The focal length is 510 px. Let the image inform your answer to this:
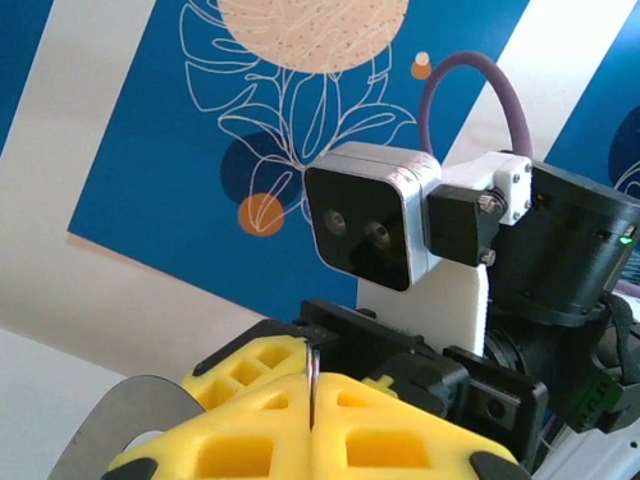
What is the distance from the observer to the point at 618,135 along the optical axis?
676mm

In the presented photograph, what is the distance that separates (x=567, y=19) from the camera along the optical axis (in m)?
0.63

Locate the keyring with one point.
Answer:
(314, 366)

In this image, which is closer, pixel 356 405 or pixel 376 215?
pixel 356 405

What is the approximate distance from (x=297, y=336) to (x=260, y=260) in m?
0.52

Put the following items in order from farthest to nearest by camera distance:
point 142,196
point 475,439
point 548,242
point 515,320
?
point 142,196 > point 515,320 > point 548,242 > point 475,439

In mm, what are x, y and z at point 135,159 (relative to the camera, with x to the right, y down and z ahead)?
(-242, -105, 645)

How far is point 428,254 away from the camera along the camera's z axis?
0.16 metres

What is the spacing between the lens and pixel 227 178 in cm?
66.0

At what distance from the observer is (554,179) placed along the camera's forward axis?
0.20 meters

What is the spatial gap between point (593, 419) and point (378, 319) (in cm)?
13.5

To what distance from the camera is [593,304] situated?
8.63 inches

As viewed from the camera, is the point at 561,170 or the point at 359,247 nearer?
the point at 359,247

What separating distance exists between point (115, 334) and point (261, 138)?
0.35 metres

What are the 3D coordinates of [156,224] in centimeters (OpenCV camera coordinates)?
(-22.0, -2.1, 67.3)

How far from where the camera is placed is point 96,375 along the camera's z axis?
63.8cm

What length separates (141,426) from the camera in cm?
14.7

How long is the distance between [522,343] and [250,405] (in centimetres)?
18.0
